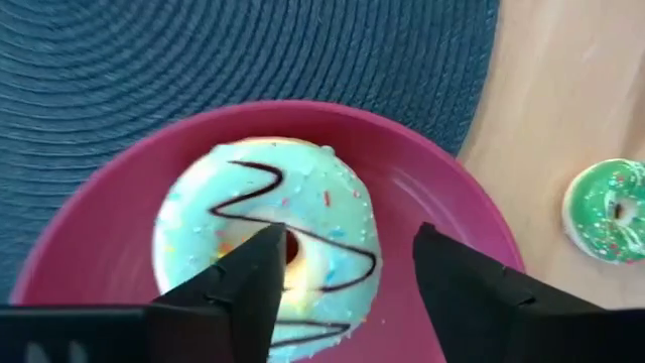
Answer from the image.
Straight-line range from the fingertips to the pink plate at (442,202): 5.0 centimeters.
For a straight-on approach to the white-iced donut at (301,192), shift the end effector 1.8 centimeters to the left and 1.6 centimeters up.
